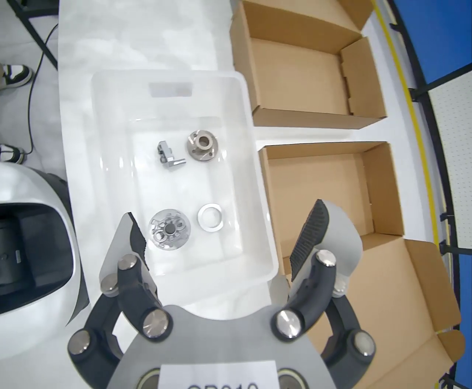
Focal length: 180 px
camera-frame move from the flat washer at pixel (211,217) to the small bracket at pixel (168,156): 7 cm to the left, 10 cm up and 3 cm back
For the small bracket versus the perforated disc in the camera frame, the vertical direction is up.
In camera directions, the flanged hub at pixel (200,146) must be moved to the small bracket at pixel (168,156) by 5 cm to the left, 2 cm down and 1 cm back.
